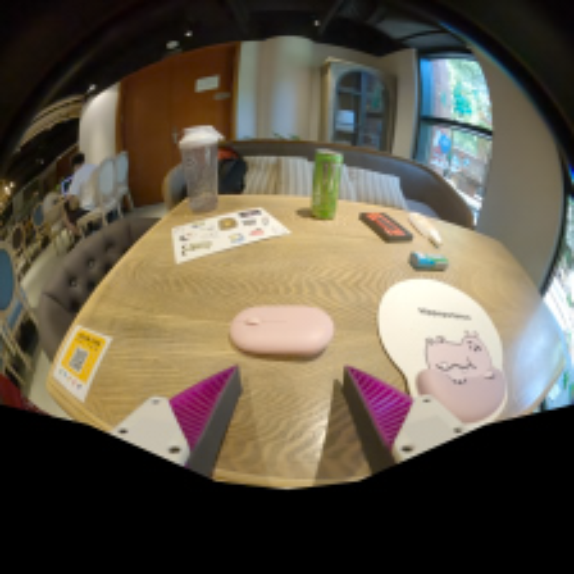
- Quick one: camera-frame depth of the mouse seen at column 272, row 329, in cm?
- 22.1 cm
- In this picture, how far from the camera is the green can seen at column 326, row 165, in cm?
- 39.4 cm
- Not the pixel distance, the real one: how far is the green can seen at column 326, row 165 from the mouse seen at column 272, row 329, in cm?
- 34.4 cm
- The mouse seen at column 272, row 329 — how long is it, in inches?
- 4.0 in
